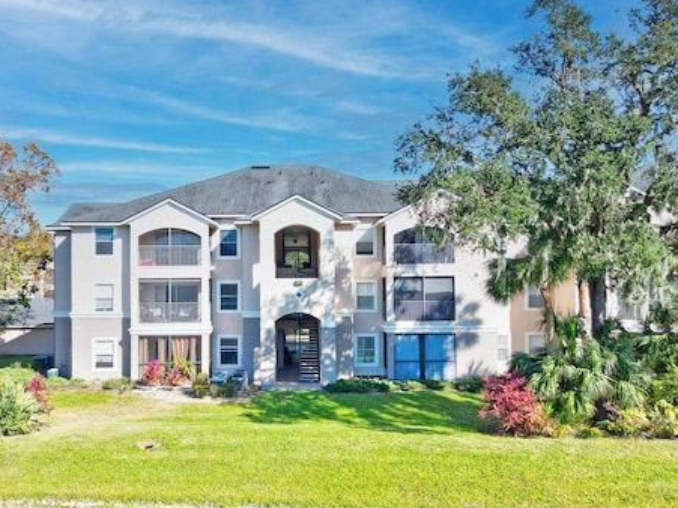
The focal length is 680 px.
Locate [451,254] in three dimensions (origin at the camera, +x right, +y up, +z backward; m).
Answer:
(5.40, -0.06, -33.27)

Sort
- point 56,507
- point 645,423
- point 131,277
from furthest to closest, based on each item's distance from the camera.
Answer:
point 131,277 → point 645,423 → point 56,507

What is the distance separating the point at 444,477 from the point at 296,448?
14.5ft

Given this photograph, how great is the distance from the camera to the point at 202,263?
33.4 meters

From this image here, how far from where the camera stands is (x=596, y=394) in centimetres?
2109

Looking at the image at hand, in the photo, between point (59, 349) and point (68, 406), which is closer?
point (68, 406)

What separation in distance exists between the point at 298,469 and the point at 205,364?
15.0m

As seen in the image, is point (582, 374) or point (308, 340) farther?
point (308, 340)

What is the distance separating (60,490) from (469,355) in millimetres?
20629

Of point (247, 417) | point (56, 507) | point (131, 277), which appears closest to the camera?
point (56, 507)

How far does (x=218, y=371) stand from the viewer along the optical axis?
33.4m

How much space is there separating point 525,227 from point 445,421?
7.42 m

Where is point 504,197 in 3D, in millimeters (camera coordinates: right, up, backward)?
(5163, 1753, -21833)

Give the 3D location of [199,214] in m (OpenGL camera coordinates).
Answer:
(-6.95, 1.97, -33.56)

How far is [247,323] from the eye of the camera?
33.7 meters

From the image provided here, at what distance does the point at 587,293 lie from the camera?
27350mm

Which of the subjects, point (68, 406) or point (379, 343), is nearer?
point (68, 406)

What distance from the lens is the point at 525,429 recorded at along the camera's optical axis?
21189mm

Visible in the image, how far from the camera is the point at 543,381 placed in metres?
21.4

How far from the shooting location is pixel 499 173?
22392mm

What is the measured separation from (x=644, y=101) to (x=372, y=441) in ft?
46.2

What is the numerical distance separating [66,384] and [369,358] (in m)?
14.6

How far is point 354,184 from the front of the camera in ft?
125
